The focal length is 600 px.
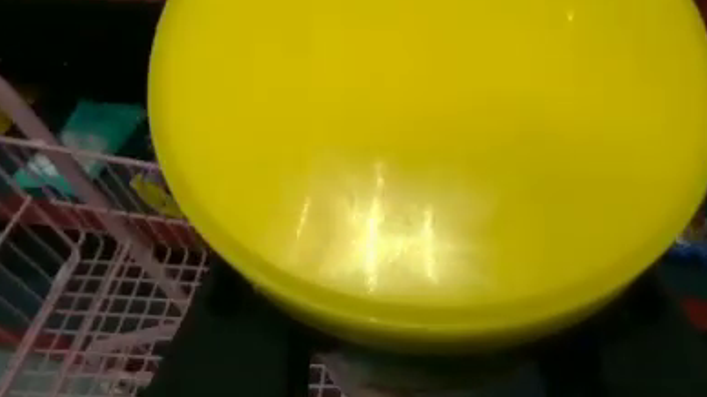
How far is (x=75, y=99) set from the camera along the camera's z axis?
1.09 metres

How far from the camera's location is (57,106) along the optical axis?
108.2 cm

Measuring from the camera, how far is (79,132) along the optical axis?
104.0 centimetres

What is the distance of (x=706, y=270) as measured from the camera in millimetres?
783

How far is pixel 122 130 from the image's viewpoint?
103.3 cm

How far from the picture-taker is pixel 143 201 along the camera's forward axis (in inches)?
35.90
